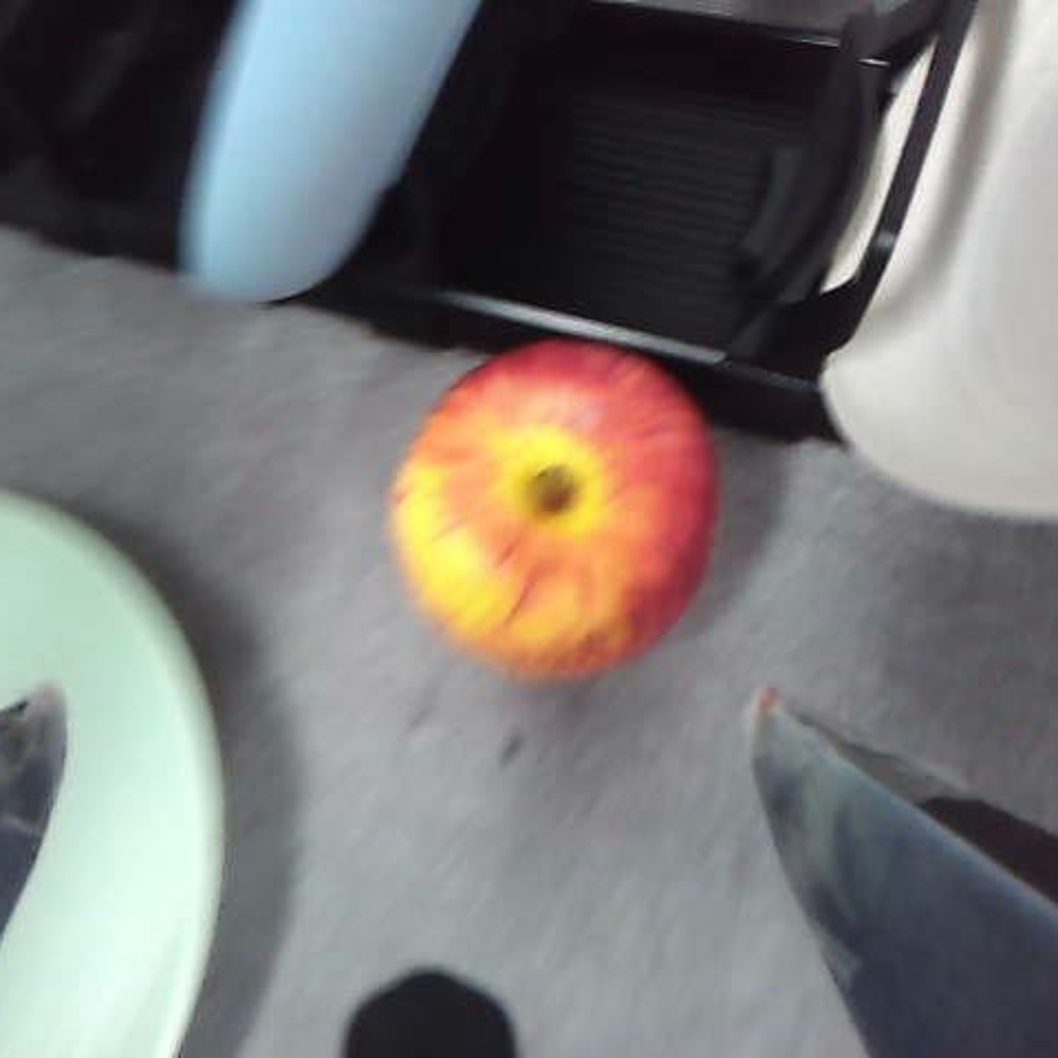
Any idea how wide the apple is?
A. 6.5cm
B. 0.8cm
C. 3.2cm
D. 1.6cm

A. 6.5cm

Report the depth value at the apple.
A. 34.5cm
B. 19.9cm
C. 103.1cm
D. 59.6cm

B. 19.9cm

